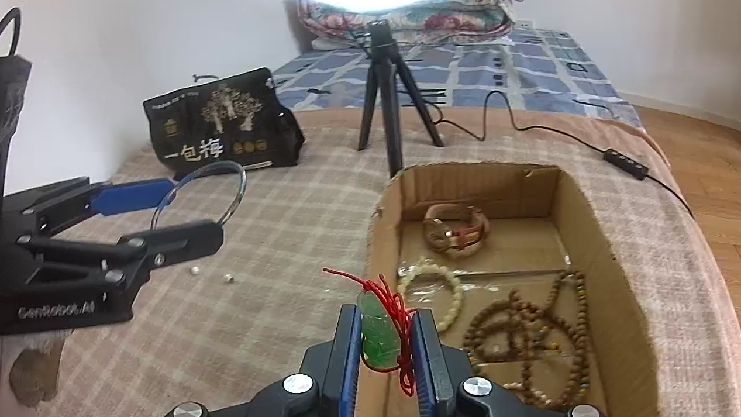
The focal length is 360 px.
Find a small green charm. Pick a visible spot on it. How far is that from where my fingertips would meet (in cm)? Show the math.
Where the fingertips would meet: at (382, 322), depth ≈ 12.9 cm
Small green charm: at (379, 334), depth ≈ 11.7 cm
Forward = object depth − fingertip depth = 11.7 − 12.9 = -1.2 cm
Right of the fingertips ≈ -0.1 cm
Down from the fingertips ≈ 0.1 cm
Total distance = √(forward² + right² + down²) = √((-1.2)² + (-0.1)² + 0.1²) = 1.2 cm
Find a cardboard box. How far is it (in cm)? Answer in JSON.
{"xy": [545, 226], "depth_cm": 32.9}
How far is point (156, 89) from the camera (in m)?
0.670
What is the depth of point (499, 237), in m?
0.328
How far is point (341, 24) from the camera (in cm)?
108.2
